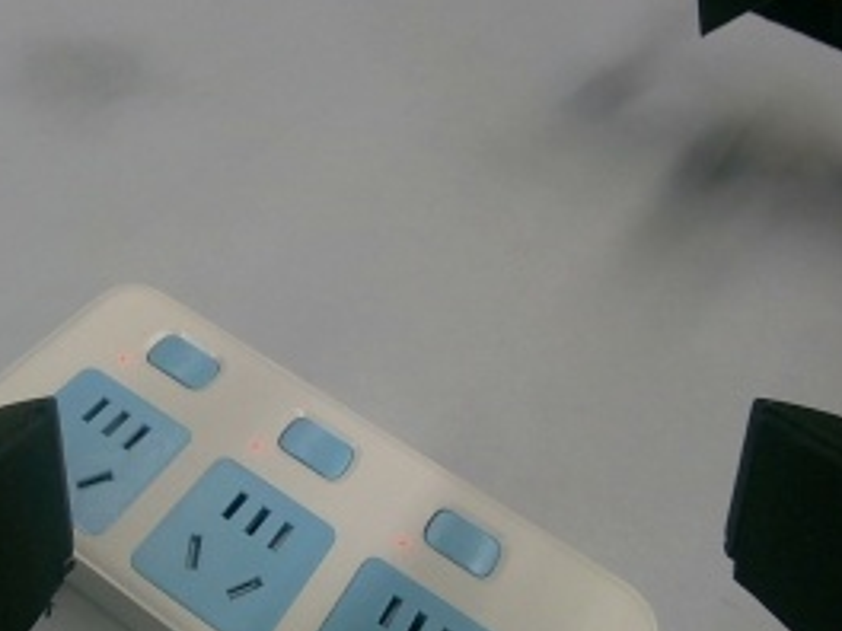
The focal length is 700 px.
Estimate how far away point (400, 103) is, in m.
0.326
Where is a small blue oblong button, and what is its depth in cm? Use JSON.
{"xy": [307, 441], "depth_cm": 17.5}
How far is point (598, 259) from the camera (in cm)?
28.4
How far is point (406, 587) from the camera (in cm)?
15.6
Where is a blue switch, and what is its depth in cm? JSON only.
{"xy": [454, 536], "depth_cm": 16.6}
